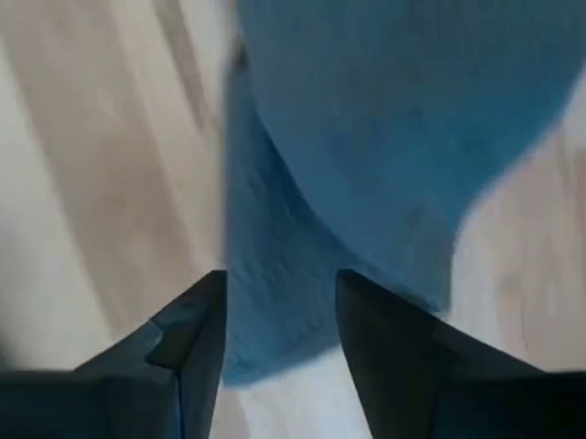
<question>How much should the hand move in the plane at right angles to the fingers to point right at the cloth at 398,93 in centimeters?</question>
<answer>right: 5.2, up: 4.8</answer>
<question>Would the hand remain short of the cloth at 398,93 following a 10 centimeters forward move along its axis?</question>
<answer>no</answer>
